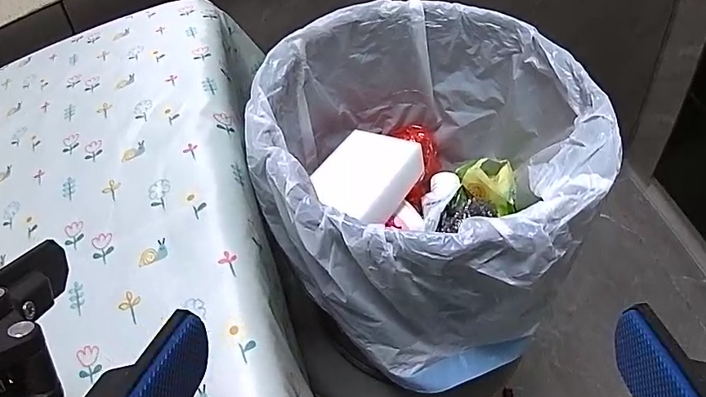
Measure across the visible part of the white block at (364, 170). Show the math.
True size ≈ 7.1 cm
Edge pixels: (333, 150), (405, 197)
Size in pixels = √((405 − 333)² + (197 − 150)²) = 86 px
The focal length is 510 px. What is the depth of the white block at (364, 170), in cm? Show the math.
Distance from the camera = focal length × true size ÷ size in pixels = 510 × 7.1 ÷ 86 = 42.1 cm
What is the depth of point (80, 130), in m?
0.341
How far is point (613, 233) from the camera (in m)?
1.130
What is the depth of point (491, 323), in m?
0.343
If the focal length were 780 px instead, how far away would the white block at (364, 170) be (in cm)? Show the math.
Distance from the camera = focal length × true size ÷ size in pixels = 780 × 7.1 ÷ 86 = 64.4 cm
